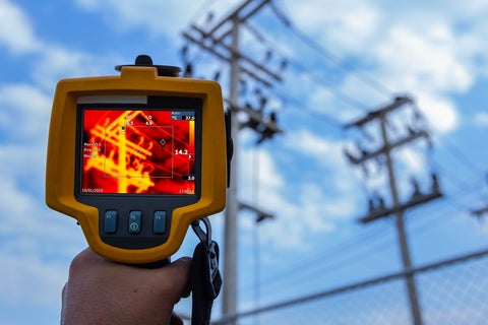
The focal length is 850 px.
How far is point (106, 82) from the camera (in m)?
0.573
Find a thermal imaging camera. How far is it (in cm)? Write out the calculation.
Location: (137, 157)
Endpoints: (115, 259), (156, 66)
Span in the image = √((156 − 115)² + (259 − 66)²) = 197 px
Real span ≈ 13.3 cm
Depth = focal length × real span / span in the image = 850 × 13.3 / 197 = 57.4 cm
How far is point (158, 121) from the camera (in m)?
0.582
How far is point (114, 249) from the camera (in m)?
0.542
